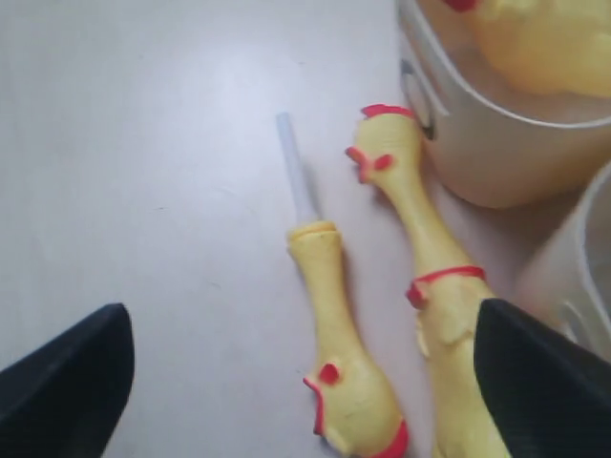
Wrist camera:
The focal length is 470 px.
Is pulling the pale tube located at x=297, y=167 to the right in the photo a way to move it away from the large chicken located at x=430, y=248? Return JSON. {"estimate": "no"}
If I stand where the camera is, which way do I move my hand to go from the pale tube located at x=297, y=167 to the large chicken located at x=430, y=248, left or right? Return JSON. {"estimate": "right"}
